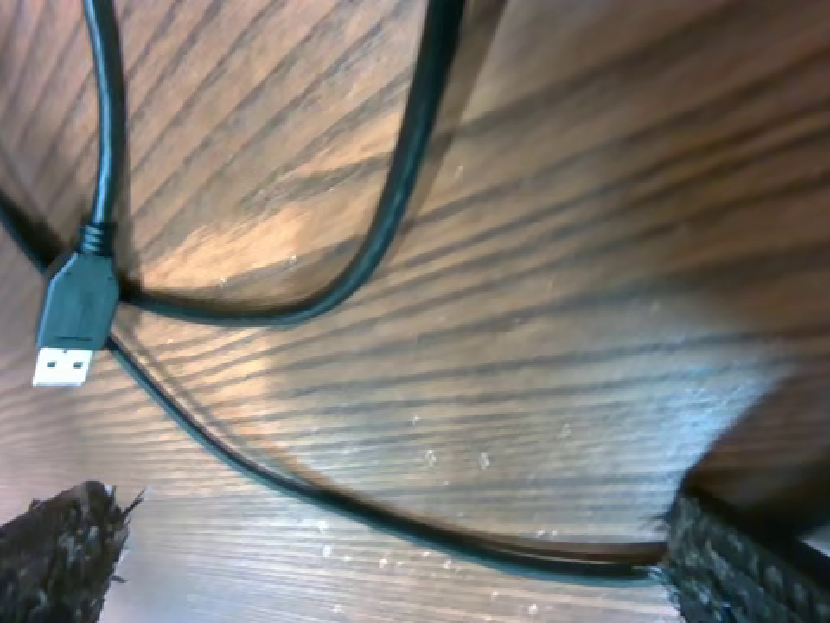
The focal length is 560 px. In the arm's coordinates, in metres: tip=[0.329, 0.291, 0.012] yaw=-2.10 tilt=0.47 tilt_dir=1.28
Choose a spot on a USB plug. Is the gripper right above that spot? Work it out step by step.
USB plug: at (68, 340)
Spot straight below the gripper: (456, 426)
Offset right in the picture: about -0.100 m
Offset up in the picture: about -0.001 m
Picture right, in the arm's axes = (cos(yaw), sin(yaw)) = (cos(-2.10), sin(-2.10)) = (-0.505, -0.863)
Picture up, in the arm's axes = (-sin(yaw), cos(yaw)) = (0.863, -0.505)
Move = offset right * picture right + offset up * picture up = -0.100 * (-0.505, -0.863) + (-0.001) * (0.863, -0.505) = (0.050, 0.087) m
New position = tip + move = (0.329, 0.291) + (0.050, 0.087) = (0.379, 0.378) m
Distance to move = sqrt(0.050^2 + 0.087^2) = 0.100 m
Lined up (within 0.02 m)? 0.100 >= 0.02, so no
